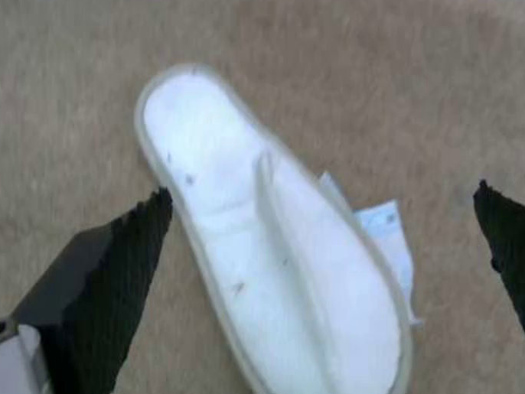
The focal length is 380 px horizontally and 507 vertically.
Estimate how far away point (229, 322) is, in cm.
26.0
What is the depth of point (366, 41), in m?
0.392
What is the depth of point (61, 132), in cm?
31.3
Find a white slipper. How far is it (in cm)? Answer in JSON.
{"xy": [271, 249], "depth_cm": 27.2}
